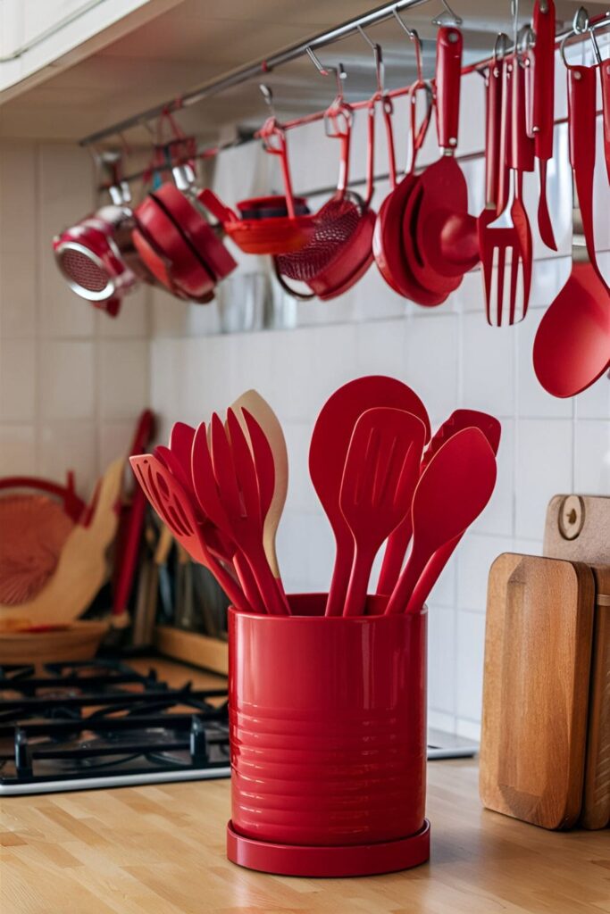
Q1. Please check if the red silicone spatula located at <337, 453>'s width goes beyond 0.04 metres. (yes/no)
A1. Yes

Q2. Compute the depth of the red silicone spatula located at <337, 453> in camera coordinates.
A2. The photo places the red silicone spatula located at <337, 453> at a depth of 1.38 metres.

